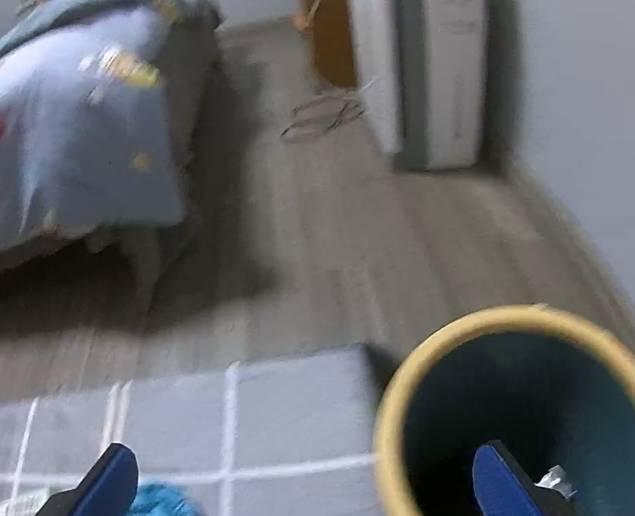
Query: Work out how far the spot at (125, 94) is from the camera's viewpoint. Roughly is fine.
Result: 59 centimeters
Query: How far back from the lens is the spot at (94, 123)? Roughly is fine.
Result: 58 centimeters
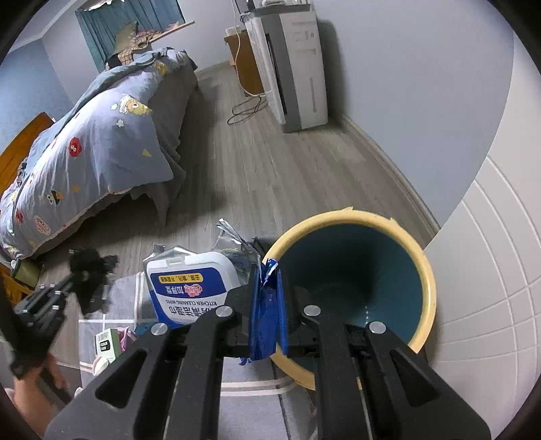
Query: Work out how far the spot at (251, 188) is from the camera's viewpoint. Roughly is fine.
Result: 76 centimeters
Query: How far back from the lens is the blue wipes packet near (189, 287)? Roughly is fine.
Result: 14 centimeters
